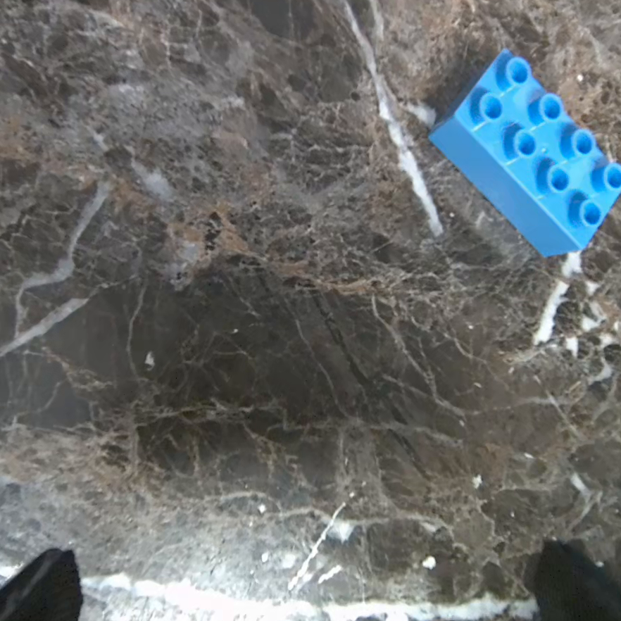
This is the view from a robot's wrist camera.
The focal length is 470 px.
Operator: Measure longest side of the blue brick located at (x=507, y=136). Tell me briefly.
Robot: 0.063 m.
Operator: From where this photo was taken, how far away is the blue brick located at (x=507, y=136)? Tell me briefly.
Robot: Around 0.158 m.
